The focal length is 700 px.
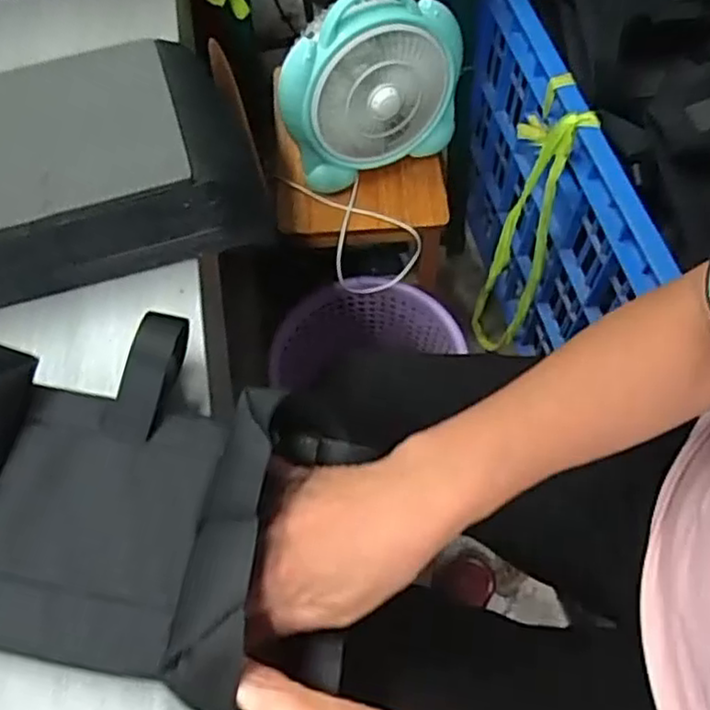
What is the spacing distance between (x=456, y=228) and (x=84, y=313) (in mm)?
925

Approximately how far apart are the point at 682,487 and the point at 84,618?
14.42 inches

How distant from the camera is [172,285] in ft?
1.651

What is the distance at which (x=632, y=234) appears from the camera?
0.702m

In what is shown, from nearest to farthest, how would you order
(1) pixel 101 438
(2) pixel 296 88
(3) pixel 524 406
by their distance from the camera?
(3) pixel 524 406, (1) pixel 101 438, (2) pixel 296 88

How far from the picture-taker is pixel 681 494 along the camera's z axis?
466 millimetres

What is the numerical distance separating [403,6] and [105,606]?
0.668 m

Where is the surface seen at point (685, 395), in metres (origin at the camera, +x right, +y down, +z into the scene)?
(0.187, 0.021, 0.404)

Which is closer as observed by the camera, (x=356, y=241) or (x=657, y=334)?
(x=657, y=334)

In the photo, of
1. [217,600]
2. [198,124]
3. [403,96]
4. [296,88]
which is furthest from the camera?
[403,96]

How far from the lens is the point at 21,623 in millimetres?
378

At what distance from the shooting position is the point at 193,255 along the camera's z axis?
0.505m

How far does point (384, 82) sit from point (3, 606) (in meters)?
0.661

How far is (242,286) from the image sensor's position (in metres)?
0.959

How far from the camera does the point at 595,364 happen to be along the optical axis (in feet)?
1.290

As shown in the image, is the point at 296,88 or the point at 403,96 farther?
the point at 403,96

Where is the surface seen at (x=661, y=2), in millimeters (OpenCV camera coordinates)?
(368, -423, 794)

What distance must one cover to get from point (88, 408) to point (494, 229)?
2.858 ft

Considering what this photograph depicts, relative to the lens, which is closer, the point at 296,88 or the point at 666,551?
the point at 666,551

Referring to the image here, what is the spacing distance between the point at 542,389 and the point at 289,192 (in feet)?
1.901

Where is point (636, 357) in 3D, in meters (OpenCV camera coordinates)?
(0.157, 0.000, 0.395)

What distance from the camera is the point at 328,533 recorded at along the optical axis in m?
0.368

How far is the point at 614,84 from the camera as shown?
31.33 inches
